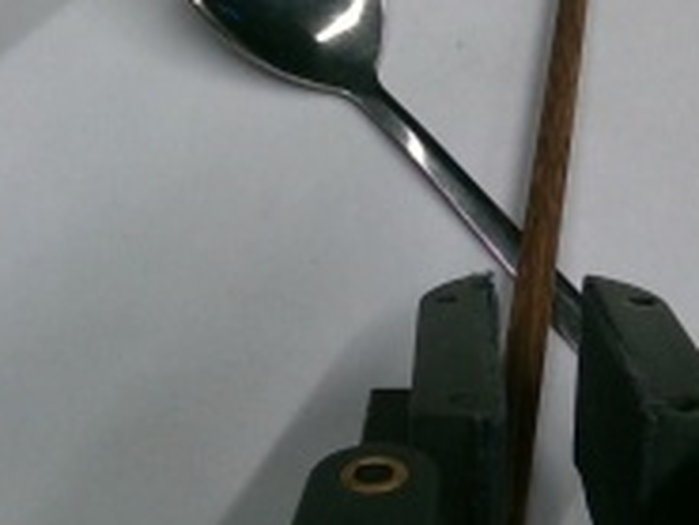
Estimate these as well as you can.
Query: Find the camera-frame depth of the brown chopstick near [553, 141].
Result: Roughly 14.1 cm
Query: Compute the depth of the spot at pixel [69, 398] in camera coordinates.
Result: Roughly 11.9 cm
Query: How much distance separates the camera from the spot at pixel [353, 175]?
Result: Roughly 13.8 cm
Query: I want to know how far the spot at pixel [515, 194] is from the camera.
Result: Roughly 13.7 cm
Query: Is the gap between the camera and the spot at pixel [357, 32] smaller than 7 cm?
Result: No
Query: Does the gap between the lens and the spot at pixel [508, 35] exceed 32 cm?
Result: No
